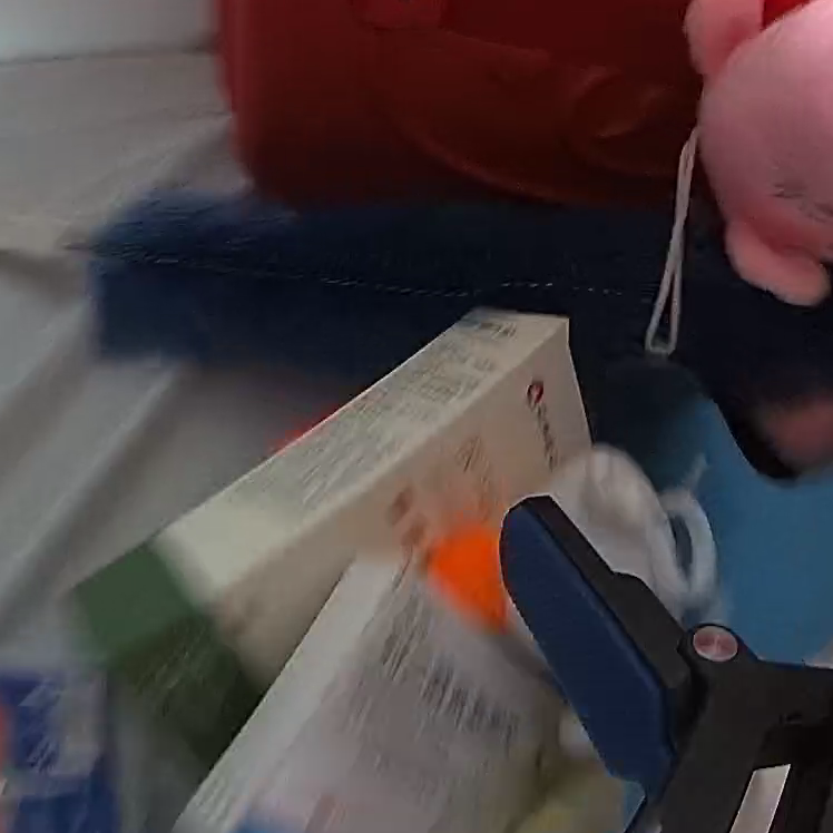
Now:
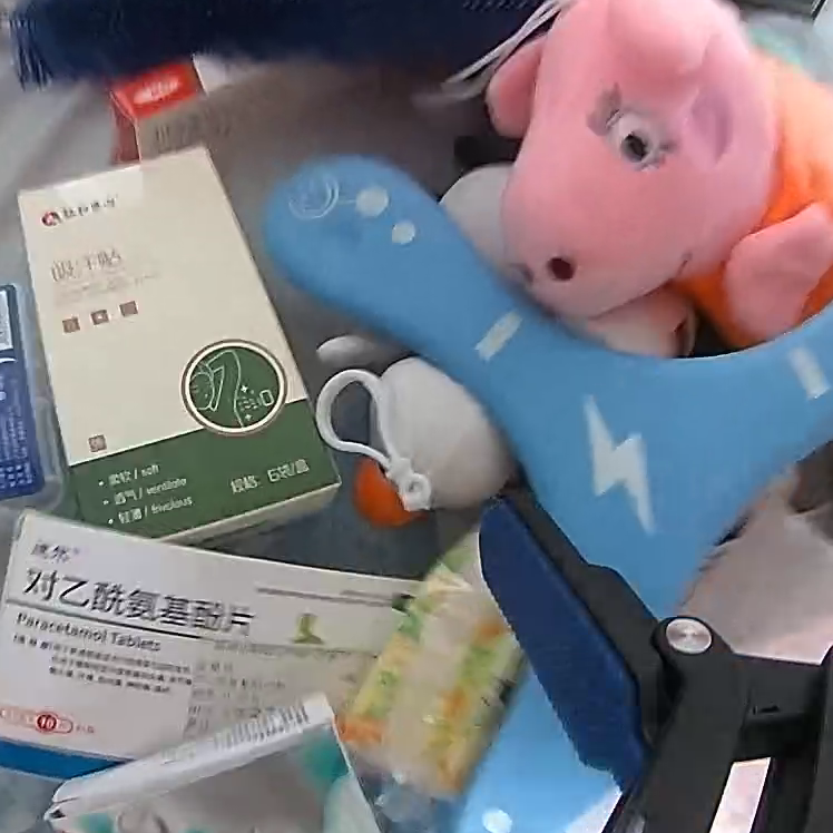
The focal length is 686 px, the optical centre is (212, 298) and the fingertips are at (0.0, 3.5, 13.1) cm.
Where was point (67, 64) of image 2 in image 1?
[165, 327]
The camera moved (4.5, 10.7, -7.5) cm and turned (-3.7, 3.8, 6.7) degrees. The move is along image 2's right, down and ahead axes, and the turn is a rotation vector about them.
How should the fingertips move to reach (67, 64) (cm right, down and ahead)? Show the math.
Match in image 1: (165, 327)
Lens distortion: small
Corrected for the turn = (165, 327) rotated by (3.7, -3.8, -6.7) degrees = (120, 291)
Shift in y = 291 - 64 = 227 px
Pixels from centre = 291 - 298 = -7 px
Depth = (focal length * move down - pixels from centre * move ahead) / shift = (686 * 10.7 - (-7) * (-7.5)) / 227 = (7340.2 - 52.5) / 227 = 7287.7 / 227 = 32.1 cm
Right of the camera ≈ -7.2 cm
Down from the camera ≈ -11.7 cm
Offset = (right, down, depth) - fingertips = (-7.2, -11.7, 32.1) - (0.0, 3.5, 13.1) = (-7.2, -15.2, 19.0) cm
Between the fingers? no
